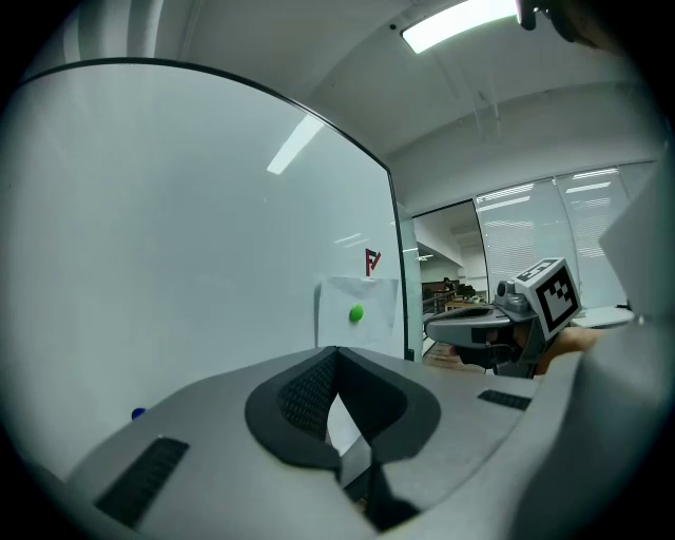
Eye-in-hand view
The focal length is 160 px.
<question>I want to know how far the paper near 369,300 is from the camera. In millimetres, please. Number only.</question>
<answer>315</answer>
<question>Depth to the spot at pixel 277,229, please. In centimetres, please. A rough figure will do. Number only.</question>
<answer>20</answer>
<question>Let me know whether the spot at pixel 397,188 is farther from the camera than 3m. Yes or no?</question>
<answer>No</answer>
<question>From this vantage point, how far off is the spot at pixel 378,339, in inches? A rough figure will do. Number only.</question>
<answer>13</answer>
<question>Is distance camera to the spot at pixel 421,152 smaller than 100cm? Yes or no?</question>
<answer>No</answer>
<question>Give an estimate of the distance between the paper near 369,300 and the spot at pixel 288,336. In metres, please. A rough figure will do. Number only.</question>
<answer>0.18</answer>
